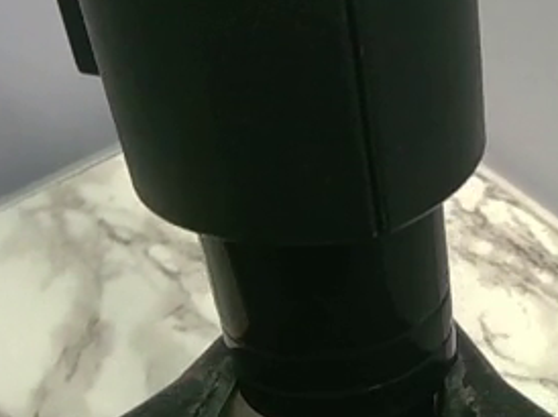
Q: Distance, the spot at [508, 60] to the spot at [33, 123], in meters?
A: 0.315 m
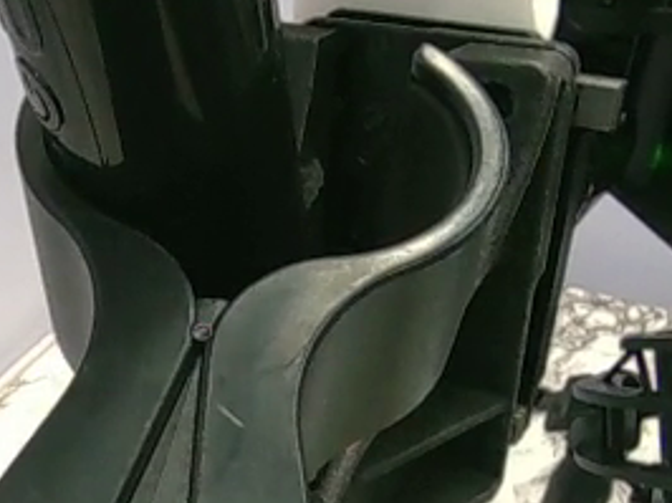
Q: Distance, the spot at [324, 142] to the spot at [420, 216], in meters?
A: 0.031 m
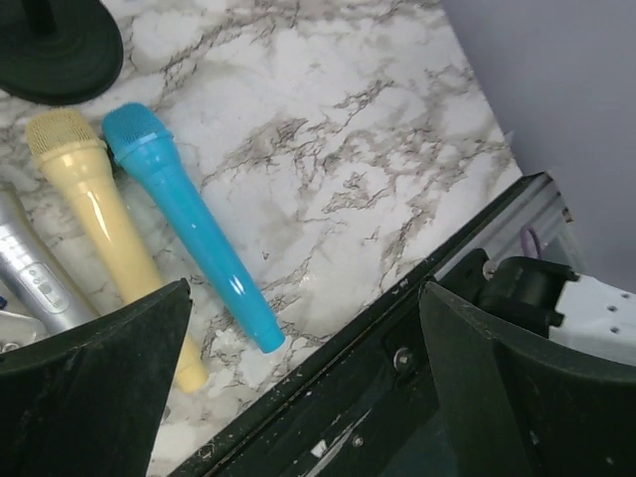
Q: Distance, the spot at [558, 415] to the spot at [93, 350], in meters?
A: 0.094 m
